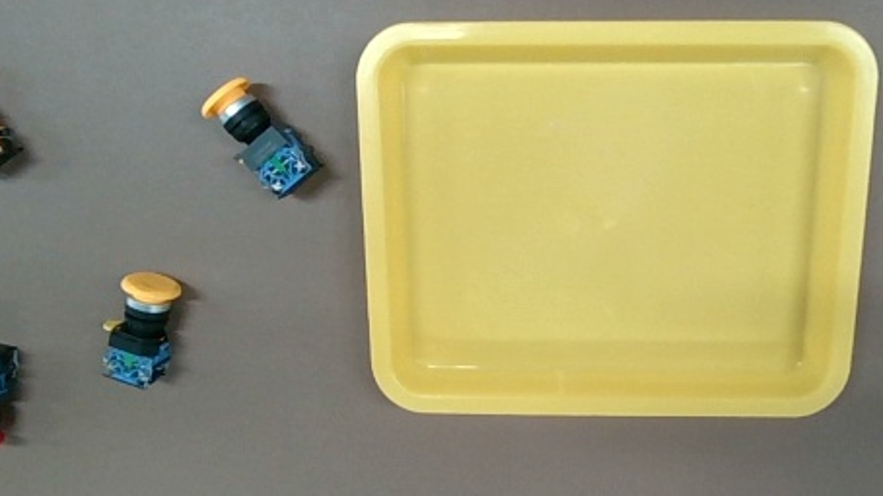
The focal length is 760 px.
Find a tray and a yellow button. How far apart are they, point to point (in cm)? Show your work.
Tray: at (615, 207), depth ≈ 52.4 cm
Yellow button: at (144, 284), depth ≈ 52.6 cm
Difference in the image plane ≈ 33.4 cm
Depth difference = 52.6 − 52.4 = 0.2 cm
Distance = √(difference in the image plane² + depth difference²) = √(33.4² + 0.2²) = 33.4 cm
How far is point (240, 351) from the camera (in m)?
0.561
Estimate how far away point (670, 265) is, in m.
0.532
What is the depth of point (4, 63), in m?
0.518
